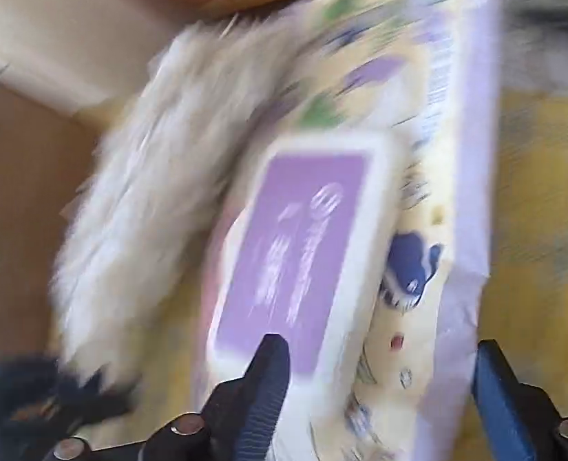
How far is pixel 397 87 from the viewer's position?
5.79 inches

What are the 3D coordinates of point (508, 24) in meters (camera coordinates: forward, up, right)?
(0.304, 0.186, 0.189)

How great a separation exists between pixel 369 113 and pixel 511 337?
9.6cm

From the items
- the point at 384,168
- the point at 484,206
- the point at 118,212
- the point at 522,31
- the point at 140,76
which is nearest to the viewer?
the point at 484,206

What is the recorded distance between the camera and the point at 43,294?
1.198ft

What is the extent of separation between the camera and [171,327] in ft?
0.74

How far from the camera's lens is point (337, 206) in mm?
144

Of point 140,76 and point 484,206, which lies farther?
point 140,76

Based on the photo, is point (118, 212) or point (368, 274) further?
point (118, 212)

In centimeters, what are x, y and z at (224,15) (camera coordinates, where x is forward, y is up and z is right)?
(64.3, 35.5, -11.4)

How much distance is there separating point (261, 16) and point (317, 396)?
59.6 cm

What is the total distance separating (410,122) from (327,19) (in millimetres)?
105

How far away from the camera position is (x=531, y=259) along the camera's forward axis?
0.394 ft

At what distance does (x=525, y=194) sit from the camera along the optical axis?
12.6 centimetres

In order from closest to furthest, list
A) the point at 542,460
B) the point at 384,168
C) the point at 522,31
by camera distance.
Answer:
the point at 542,460, the point at 384,168, the point at 522,31

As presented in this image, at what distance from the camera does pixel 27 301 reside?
352 millimetres

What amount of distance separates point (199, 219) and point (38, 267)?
9.27 inches

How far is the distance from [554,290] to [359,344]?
6.5 centimetres

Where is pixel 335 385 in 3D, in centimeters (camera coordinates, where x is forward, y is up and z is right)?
(12.8, -4.9, 1.5)

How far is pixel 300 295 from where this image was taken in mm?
144

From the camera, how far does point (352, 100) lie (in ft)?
0.54

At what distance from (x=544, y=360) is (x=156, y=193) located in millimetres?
189
